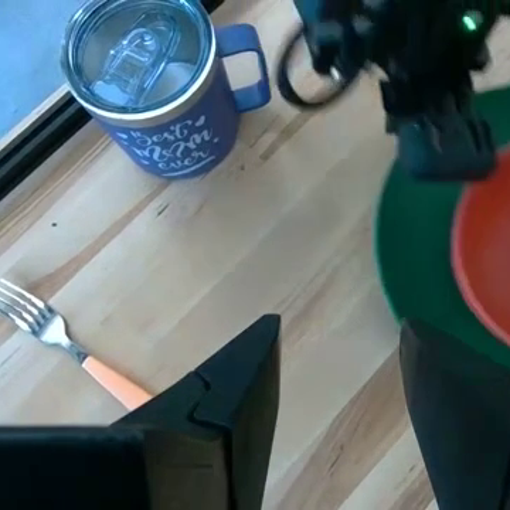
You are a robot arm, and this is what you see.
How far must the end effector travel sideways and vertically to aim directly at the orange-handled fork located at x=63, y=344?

Needs 20.2 centimetres left and 13.0 centimetres down to point at the orange-handled fork located at x=63, y=344.

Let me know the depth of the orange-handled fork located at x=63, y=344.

Roughly 35.8 centimetres.

